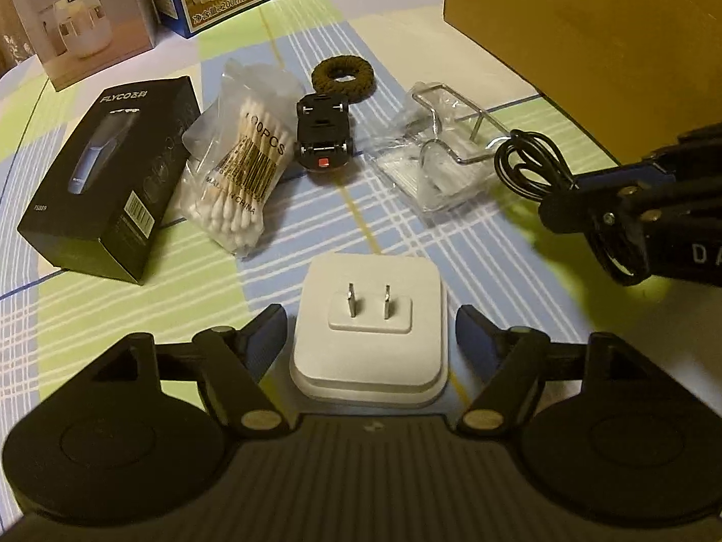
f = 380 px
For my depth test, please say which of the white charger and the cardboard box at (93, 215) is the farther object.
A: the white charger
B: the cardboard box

B

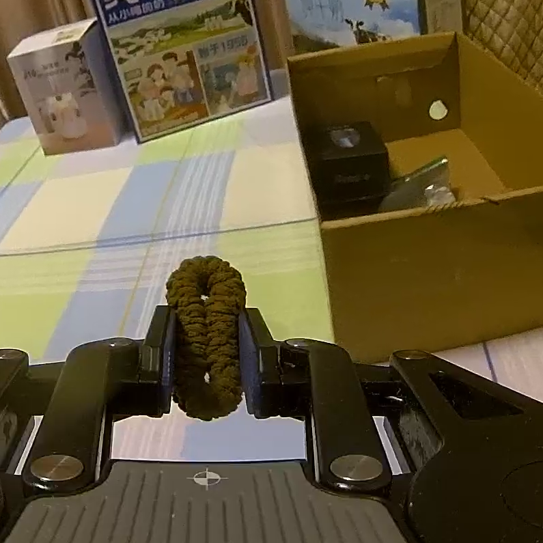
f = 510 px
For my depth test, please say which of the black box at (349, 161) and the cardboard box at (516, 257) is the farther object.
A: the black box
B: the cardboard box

A

